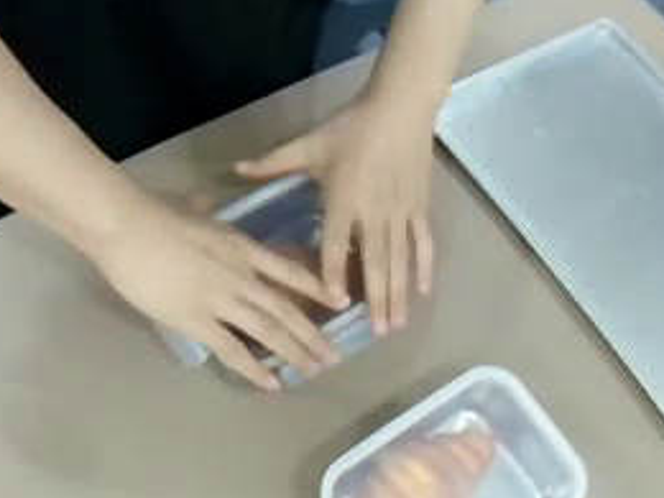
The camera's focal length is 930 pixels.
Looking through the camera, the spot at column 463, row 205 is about 86.5 cm away.
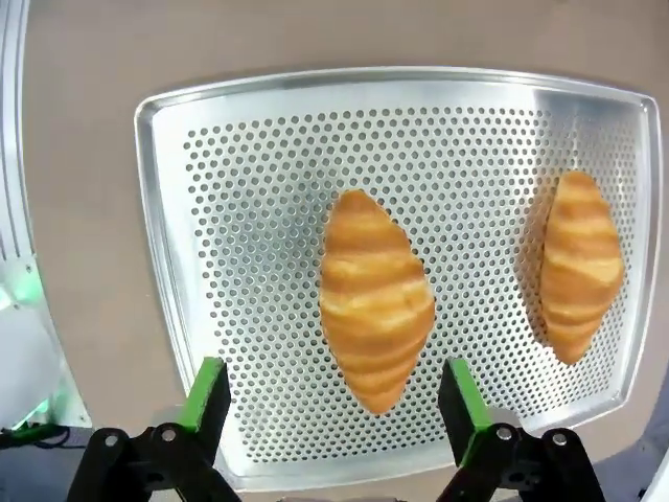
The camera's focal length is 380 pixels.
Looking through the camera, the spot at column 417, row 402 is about 27.1 cm away.
